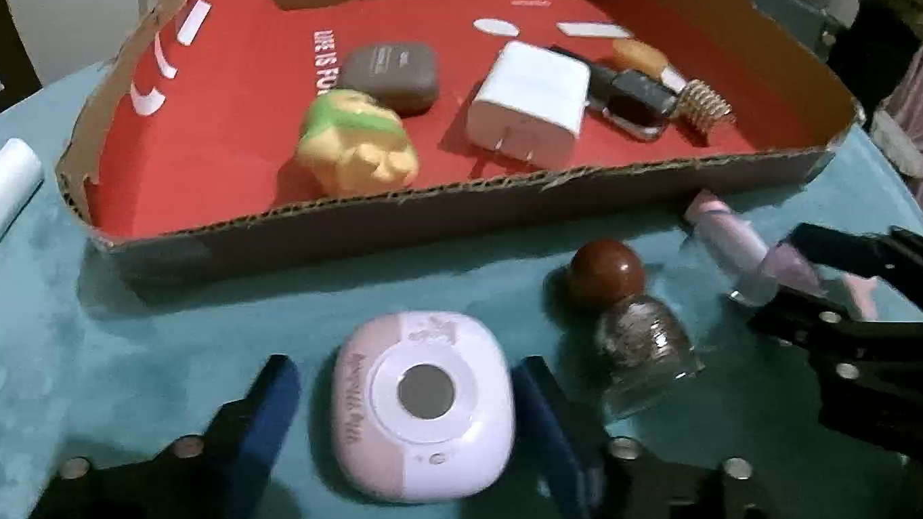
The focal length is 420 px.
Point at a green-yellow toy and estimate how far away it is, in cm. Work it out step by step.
Location: (356, 147)
Edges: (298, 142), (410, 142)
Size in pixels = 410 - 298 = 112 px
True size: about 3.8 cm
Distance from the camera = focal length * true size / size in pixels = 420 * 3.8 / 112 = 14.2 cm
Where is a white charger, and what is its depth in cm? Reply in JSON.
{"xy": [525, 113], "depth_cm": 14.9}
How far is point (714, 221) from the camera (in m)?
0.115
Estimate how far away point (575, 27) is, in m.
0.264
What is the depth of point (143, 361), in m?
0.121
